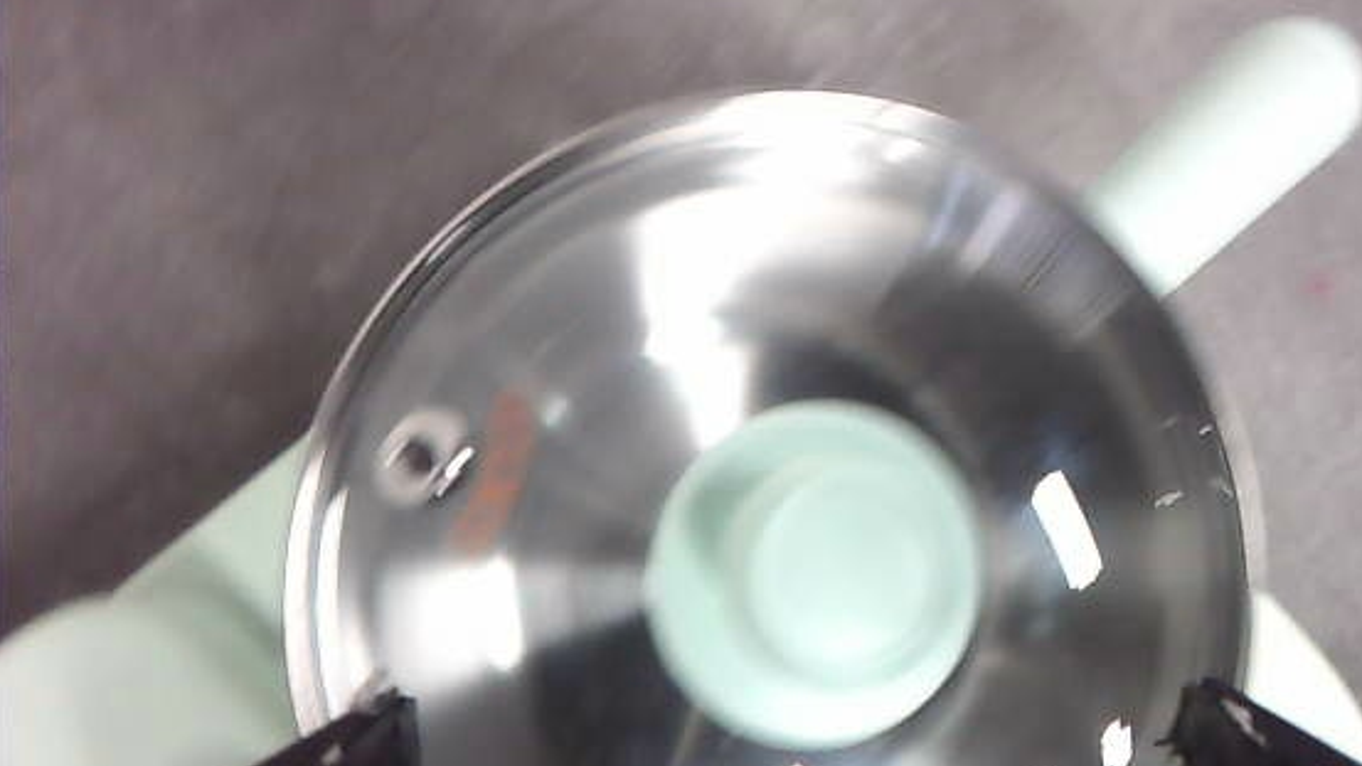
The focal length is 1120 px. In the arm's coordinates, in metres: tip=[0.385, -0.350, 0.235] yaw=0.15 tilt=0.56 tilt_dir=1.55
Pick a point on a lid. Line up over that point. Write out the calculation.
Lid: at (769, 501)
Where the gripper would land: (784, 710)
Error right in the image ≈ -0.004 m
Error up in the image ≈ 0.027 m
Image right, in the arm's axes = (cos(yaw), sin(yaw)) = (cos(0.15), sin(0.15)) = (0.989, 0.149)
Image up, in the arm's axes = (-sin(yaw), cos(yaw)) = (-0.149, 0.989)
Move = error right × image right + error up × image up = -0.004 × (0.989, 0.149) + 0.027 × (-0.149, 0.989) = (-0.008, 0.026) m
New position = tip + move = (0.385, -0.350) + (-0.008, 0.026) = (0.377, -0.324) m
Length of the move = √((-0.008)² + 0.026²) = 0.027 m
Lined up before moving (within 0.02 m)? 0.027 ≥ 0.02, so no
